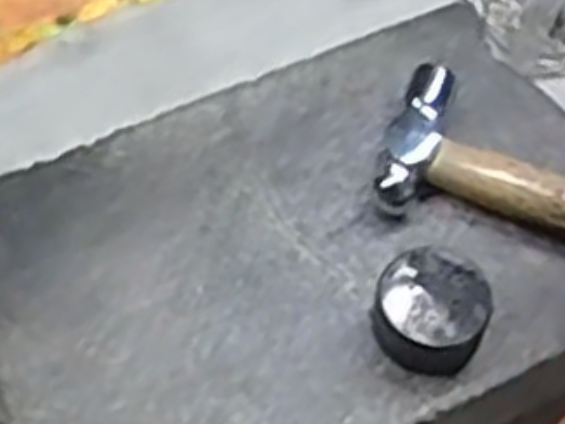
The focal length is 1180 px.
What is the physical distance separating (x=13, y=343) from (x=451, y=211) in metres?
0.161

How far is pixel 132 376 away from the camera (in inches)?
15.41

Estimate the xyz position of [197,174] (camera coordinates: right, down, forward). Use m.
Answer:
(-0.031, -0.014, 0.436)

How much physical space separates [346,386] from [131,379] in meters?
0.071

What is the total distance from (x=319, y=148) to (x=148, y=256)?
0.077 meters

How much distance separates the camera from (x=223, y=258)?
41.6cm

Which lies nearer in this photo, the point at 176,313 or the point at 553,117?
the point at 176,313

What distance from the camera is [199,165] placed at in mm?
438

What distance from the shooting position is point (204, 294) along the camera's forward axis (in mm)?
407

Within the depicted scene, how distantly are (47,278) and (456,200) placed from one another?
0.148 metres

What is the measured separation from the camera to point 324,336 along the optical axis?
40.1 centimetres

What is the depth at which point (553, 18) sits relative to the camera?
0.547 meters

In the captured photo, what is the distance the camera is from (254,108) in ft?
1.485

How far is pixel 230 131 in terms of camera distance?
0.446 metres

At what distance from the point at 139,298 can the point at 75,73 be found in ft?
0.505

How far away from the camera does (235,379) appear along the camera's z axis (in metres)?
0.391

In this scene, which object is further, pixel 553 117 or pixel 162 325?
pixel 553 117

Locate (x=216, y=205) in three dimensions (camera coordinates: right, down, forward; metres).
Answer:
(-0.024, -0.002, 0.430)

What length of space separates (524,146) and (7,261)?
196mm

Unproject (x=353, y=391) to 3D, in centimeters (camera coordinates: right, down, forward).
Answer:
(2.4, 5.9, 39.0)

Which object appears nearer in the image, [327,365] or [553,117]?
[327,365]
